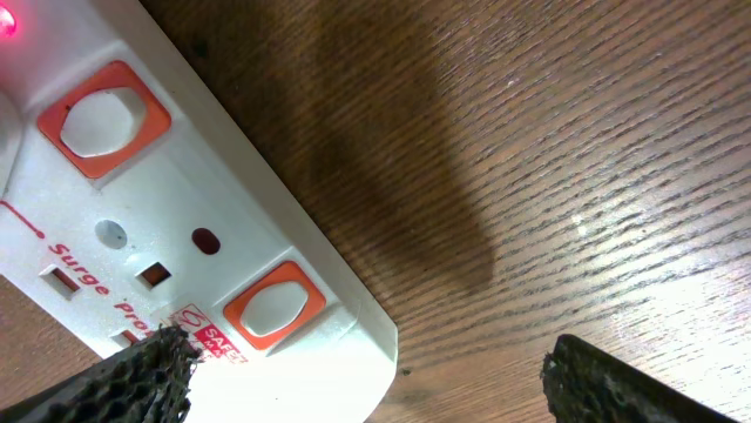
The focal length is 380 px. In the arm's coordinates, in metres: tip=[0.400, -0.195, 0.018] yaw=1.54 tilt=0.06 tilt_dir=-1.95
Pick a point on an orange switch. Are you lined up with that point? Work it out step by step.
Orange switch: at (272, 308)
Spot straight below the gripper: (373, 329)
Gap right in the picture: about -0.024 m
Gap up in the picture: about 0.010 m
Picture right, in the arm's axes = (cos(yaw), sin(yaw)) = (cos(1.54), sin(1.54)) = (0.031, 1.000)
Picture up, in the arm's axes = (-sin(yaw), cos(yaw)) = (-1.000, 0.031)
Move = gap right * picture right + gap up * picture up = -0.024 * (0.031, 1.000) + 0.010 * (-1.000, 0.031) = (-0.011, -0.024) m
Goal = tip + move = (0.400, -0.195) + (-0.011, -0.024) = (0.389, -0.219) m
Length of the move = sqrt((-0.011)^2 + (-0.024)^2) = 0.026 m
Lined up (within 0.02 m)? 0.026 >= 0.02, so no
